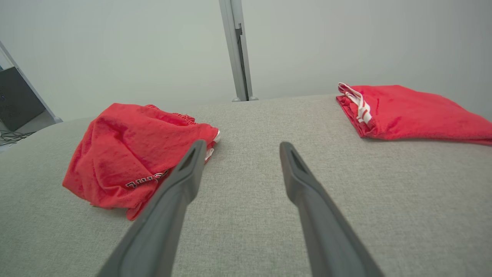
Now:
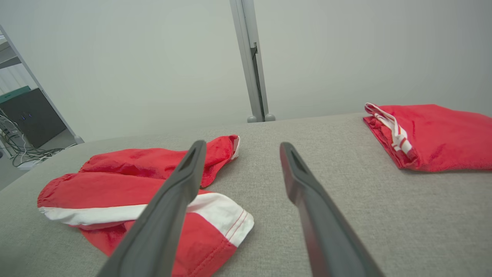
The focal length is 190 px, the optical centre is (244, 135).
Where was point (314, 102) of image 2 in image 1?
[296, 86]
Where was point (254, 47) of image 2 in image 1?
[239, 29]
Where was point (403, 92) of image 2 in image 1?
[378, 78]
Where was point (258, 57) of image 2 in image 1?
[243, 39]
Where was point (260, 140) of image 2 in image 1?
[241, 116]
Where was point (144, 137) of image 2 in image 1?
hidden
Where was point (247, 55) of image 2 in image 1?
[232, 38]
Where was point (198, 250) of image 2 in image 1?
hidden
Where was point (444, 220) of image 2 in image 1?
[393, 176]
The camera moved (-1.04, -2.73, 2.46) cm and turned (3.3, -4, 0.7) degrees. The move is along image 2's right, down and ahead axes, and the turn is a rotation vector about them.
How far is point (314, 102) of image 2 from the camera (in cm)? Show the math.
Match in image 1: (296, 86)
Lens distortion: small
With the camera's turn undone = (296, 86) rotated by (-3.3, 4, -0.7) degrees = (309, 96)
Disparity in y = 96 - 102 = -6 px, too small to triangulate
Depth ~ 69.6 cm
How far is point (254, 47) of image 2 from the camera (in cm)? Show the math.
Match in image 1: (239, 29)
Lens distortion: small
With the camera's turn undone = (239, 29) rotated by (-3.3, 4, -0.7) degrees = (251, 43)
Disparity in y = 43 - 47 = -4 px, too small to triangulate
Depth ~ 63.6 cm
